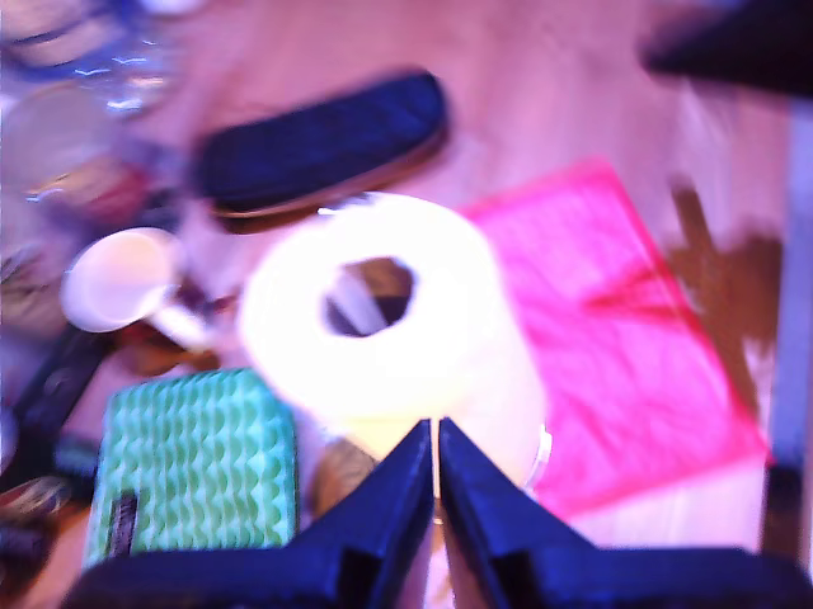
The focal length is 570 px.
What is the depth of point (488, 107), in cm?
53.0
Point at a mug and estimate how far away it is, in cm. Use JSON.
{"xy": [125, 279], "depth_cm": 43.1}
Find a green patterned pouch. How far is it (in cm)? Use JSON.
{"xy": [198, 459], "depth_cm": 40.1}
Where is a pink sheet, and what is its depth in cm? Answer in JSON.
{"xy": [648, 412], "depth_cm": 40.2}
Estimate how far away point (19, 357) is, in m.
0.433
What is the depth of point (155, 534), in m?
0.406
